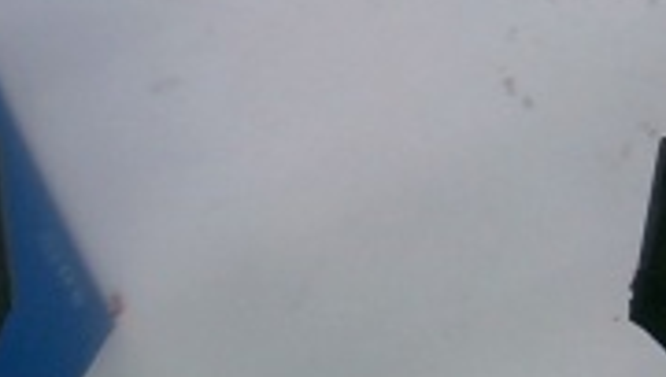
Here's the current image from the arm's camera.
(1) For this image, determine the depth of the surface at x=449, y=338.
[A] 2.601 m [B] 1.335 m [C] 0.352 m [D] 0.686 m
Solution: C
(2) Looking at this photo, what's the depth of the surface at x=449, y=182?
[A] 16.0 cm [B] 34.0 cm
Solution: B
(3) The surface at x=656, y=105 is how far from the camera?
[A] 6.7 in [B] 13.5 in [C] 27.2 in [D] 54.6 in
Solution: B
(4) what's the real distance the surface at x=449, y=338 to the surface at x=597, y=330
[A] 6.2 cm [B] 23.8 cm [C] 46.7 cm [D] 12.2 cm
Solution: A
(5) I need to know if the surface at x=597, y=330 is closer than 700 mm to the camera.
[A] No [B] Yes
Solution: B
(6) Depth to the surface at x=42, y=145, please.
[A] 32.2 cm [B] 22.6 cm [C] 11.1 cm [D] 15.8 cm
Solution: A
